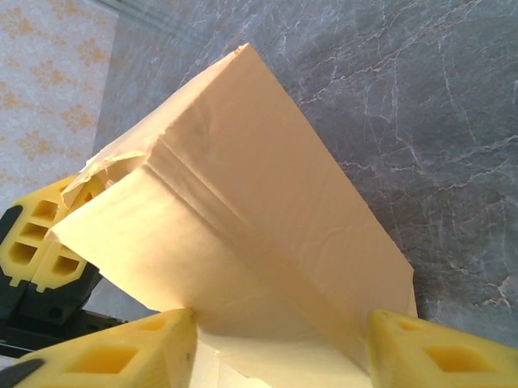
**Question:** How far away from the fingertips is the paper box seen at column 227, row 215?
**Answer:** It's 4.0 cm.

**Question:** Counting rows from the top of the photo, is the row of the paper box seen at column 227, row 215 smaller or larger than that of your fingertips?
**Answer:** The row number is smaller for the paper box seen at column 227, row 215.

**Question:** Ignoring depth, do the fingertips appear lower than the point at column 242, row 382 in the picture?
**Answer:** No.

